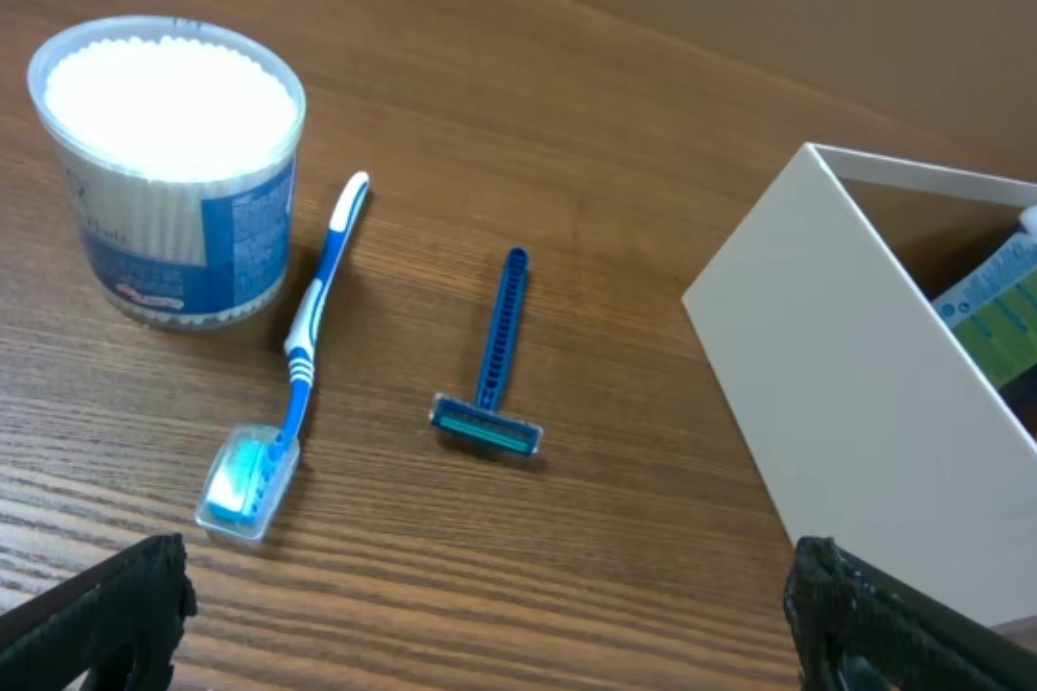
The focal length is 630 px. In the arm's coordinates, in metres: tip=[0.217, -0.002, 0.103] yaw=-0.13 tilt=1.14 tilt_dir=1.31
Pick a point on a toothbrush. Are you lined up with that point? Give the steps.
Toothbrush: pixel (256, 457)
Spot straight below the gripper: below the picture
Error right in the picture ≈ -0.048 m
Error up in the picture ≈ 0.064 m
Picture right, in the arm's axes = (cos(yaw), sin(yaw)) = (cos(-0.13), sin(-0.13)) = (0.992, -0.130)
Picture up, in the arm's axes = (-sin(yaw), cos(yaw)) = (0.130, 0.992)
Move = error right * picture right + error up * picture up = -0.048 * (0.992, -0.130) + 0.064 * (0.130, 0.992) = (-0.039, 0.070) m
Target = tip + move = (0.217, -0.002) + (-0.039, 0.070) = (0.178, 0.068) m
Distance to move = sqrt((-0.039)^2 + 0.070^2) = 0.080 m
Lined up (within 0.02 m)? 0.080 >= 0.02, so no
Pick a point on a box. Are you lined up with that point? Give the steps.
Box: pixel (905, 467)
Spot straight below the gripper: below the picture
Error right in the picture ≈ 0.168 m
Error up in the picture ≈ 0.068 m
Picture right, in the arm's axes = (cos(yaw), sin(yaw)) = (cos(-0.13), sin(-0.13)) = (0.992, -0.130)
Picture up, in the arm's axes = (-sin(yaw), cos(yaw)) = (0.130, 0.992)
Move = error right * picture right + error up * picture up = 0.168 * (0.992, -0.130) + 0.068 * (0.130, 0.992) = (0.175, 0.046) m
Target = tip + move = (0.217, -0.002) + (0.175, 0.046) = (0.392, 0.044) m
Distance to move = sqrt(0.175^2 + 0.046^2) = 0.181 m
Lined up (within 0.02 m)? 0.181 >= 0.02, so no
